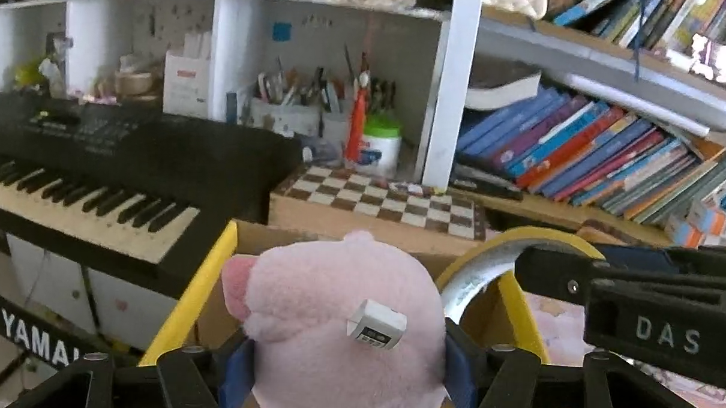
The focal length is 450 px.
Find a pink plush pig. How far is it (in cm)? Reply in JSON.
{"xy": [344, 340], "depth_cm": 11.4}
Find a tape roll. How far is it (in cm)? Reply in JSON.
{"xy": [476, 274], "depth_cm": 17.7}
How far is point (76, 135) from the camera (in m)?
0.68
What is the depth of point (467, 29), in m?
0.57
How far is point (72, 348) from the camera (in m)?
0.80
